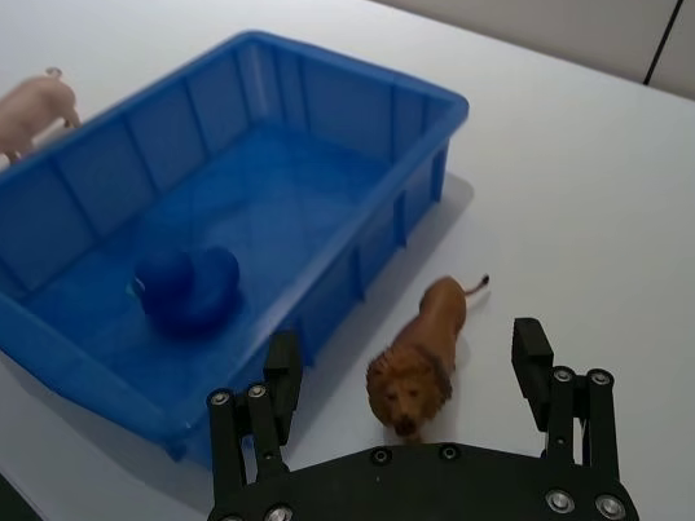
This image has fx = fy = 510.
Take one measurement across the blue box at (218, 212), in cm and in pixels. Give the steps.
True size ~ 17.9 cm
Opposite edges: (98, 117), (346, 314)
Size in pixels = sqrt((346 - 98)**2 + (314 - 117)**2) = 317 px
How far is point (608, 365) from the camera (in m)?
0.267
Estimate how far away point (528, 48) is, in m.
0.517
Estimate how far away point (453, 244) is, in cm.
32.4
